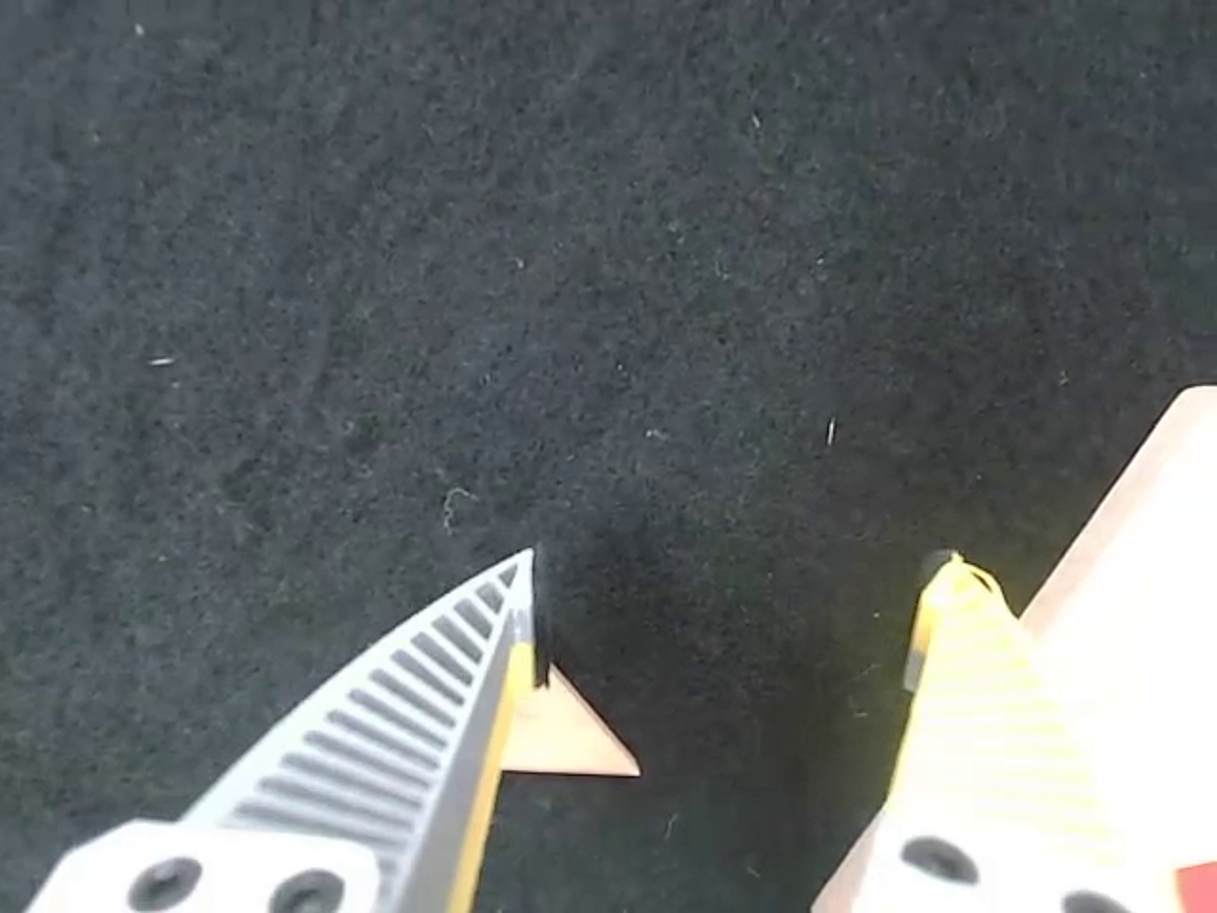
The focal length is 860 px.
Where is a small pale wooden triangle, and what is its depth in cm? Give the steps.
Location: (556, 737)
Edges: (571, 772), (574, 688)
Span in pixels = √((574 - 571)² + (772 - 688)²) = 84 px
True span ≈ 1.4 cm
Depth = focal length · true span / span in pixels = 860 · 1.4 / 84 = 14.3 cm
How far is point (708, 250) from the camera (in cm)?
15.0
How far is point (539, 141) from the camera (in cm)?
14.6
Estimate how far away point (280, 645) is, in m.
0.144
